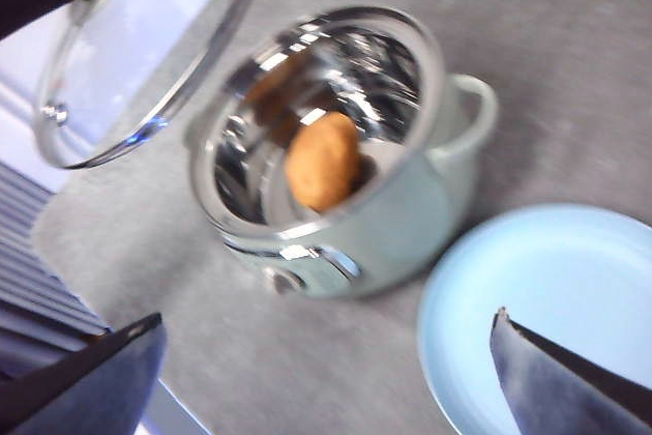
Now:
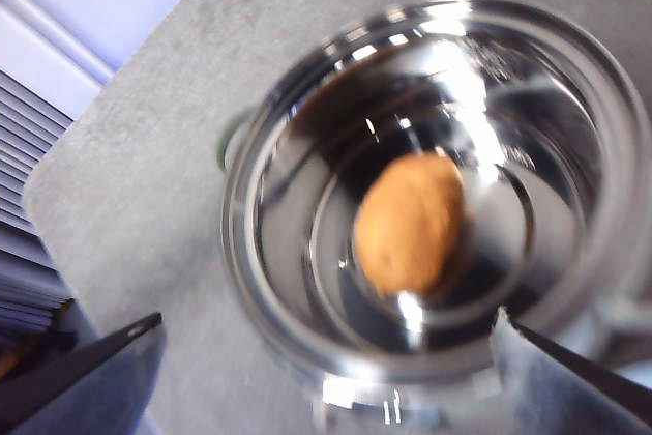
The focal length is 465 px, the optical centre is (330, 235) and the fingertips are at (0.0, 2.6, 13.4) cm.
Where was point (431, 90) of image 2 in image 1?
[330, 85]
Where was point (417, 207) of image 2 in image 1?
[322, 143]
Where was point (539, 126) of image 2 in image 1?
[399, 90]
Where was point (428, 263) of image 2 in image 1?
[336, 180]
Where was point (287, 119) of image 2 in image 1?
[234, 100]
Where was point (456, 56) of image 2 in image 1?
[336, 56]
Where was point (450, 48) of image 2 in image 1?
[331, 50]
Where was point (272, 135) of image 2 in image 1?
[224, 112]
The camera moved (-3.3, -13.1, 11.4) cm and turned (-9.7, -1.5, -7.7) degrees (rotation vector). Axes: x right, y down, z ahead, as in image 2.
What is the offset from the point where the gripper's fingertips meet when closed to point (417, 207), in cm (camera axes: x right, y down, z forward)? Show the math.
Same point in image 1: (322, 143)
Lens distortion: small
Corrected for the turn = (322, 143) rotated by (9.7, 1.5, 7.7) degrees = (353, 58)
Disparity in y = 58 - 207 = -149 px
Pixels from centre = 58 - 235 = -177 px
Depth = (focal length × move down - pixels from centre × move ahead) / disparity = (465 × (-13.1) - (-177) × 11.4) / (-149) = (-6091.5 - (-2017.8)) / (-149) = -4073.7 / (-149) = 27.3 cm
Right of the camera = (x - centre x) × depth / focal length = (417 - 330) × 27.3 / 465 = 5.1 cm
Down from the camera = (y - centre y) × depth / focal length = (207 - 235) × 27.3 / 465 = -1.6 cm
Offset = (right, down, depth) - fingertips = (5.1, -1.6, 27.3) - (0.0, 2.6, 13.4) = (5.1, -4.2, 13.9) cm
Between the fingers? no
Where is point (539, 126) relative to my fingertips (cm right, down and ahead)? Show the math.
Same point in image 1: (399, 90)
Lens distortion: small
Corrected for the turn = (399, 90) rotated by (9.7, 1.5, 7.7) degrees = (443, 10)
Disparity in y = 10 - 126 = -116 px
Pixels from centre = 10 - 235 = -225 px
Depth = (focal length × move down - pixels from centre × move ahead) / disparity = (465 × (-13.1) - (-225) × 11.4) / (-116) = (-6091.5 - (-2565)) / (-116) = -3526.5 / (-116) = 30.4 cm
Right of the camera = (x - centre x) × depth / focal length = (539 - 330) × 30.4 / 465 = 13.7 cm
Down from the camera = (y - centre y) × depth / focal length = (126 - 235) × 30.4 / 465 = -7.1 cm
Offset = (right, down, depth) - fingertips = (13.7, -7.1, 30.4) - (0.0, 2.6, 13.4) = (13.7, -9.7, 17.0) cm
Between the fingers? no
